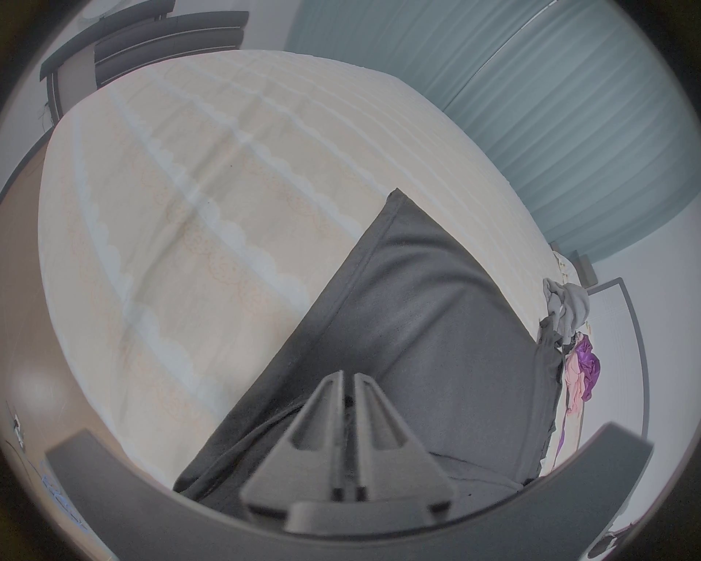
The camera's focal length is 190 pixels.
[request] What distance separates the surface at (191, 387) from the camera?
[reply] 77 millimetres.
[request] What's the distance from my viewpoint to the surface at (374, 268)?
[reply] 152 millimetres.
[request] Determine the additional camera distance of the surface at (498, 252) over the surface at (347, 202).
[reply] 125 millimetres.
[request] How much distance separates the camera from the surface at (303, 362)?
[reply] 106 millimetres.
